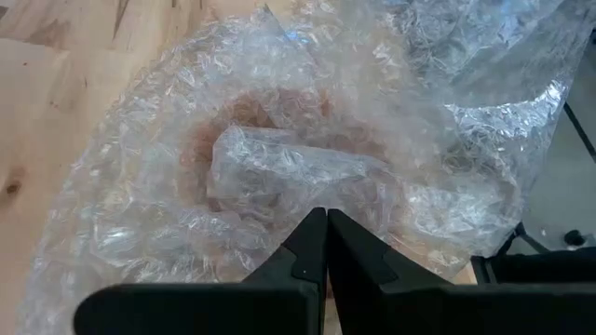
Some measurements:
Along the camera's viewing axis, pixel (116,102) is 7.9 inches out.
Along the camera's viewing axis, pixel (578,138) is 68.9 inches out.
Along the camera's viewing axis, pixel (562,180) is 59.4 inches out.
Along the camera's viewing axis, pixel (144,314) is 1.4 inches out.
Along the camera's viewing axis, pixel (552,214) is 53.7 inches out.
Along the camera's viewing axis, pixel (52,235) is 5.9 inches out.
